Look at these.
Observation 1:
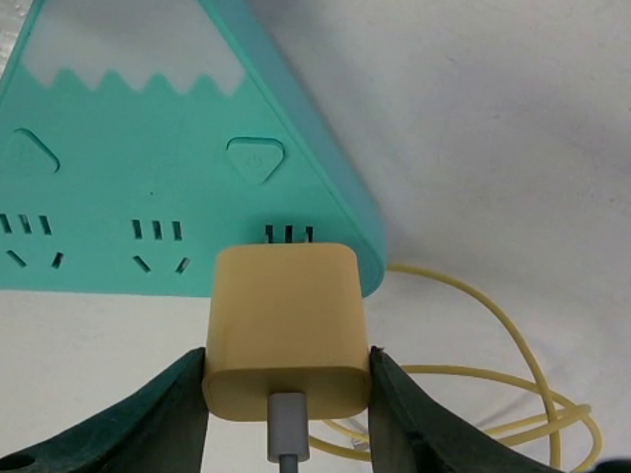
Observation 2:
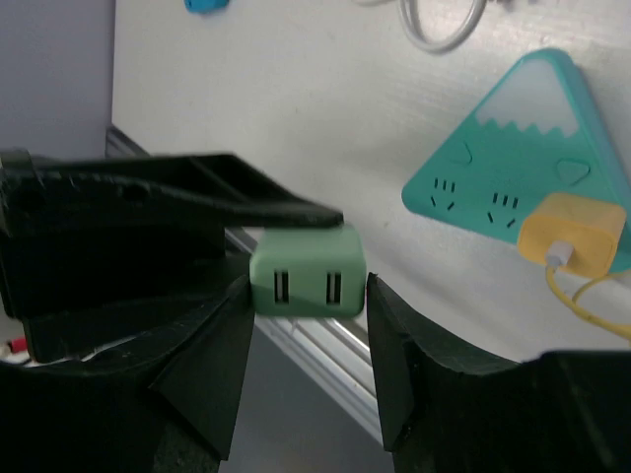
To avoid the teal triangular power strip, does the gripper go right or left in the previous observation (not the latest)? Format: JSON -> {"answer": "right"}
